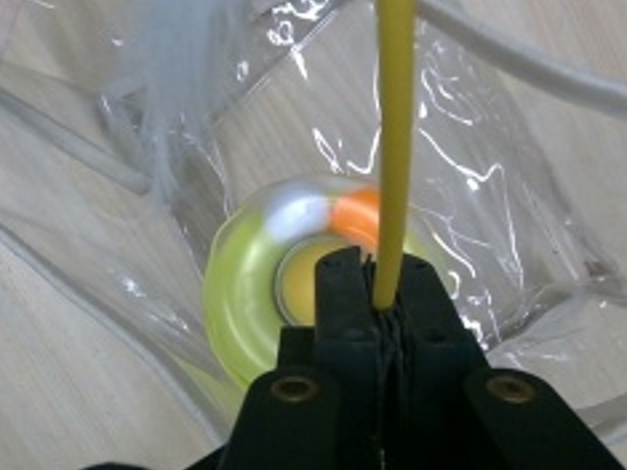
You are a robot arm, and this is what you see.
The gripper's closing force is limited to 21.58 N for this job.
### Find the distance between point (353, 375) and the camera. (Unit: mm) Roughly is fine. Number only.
81

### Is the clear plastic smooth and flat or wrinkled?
The clear plastic is wrinkled.

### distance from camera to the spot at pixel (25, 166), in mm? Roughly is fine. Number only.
321

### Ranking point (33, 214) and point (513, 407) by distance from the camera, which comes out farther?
point (33, 214)

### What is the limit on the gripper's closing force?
21.58 N

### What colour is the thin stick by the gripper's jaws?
The thin stick is yellow.

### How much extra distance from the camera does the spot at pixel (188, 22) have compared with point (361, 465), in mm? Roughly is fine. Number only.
244

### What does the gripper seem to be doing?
It seems to be handling a thin stick above a round object and some clear plastic.

